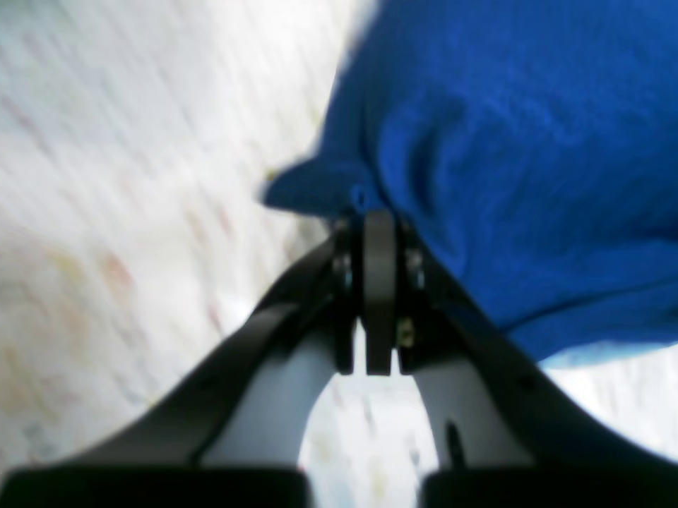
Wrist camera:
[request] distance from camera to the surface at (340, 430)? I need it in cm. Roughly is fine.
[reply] About 23cm
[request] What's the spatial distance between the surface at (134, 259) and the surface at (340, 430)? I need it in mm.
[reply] About 176mm
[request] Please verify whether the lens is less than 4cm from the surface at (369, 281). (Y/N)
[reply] N
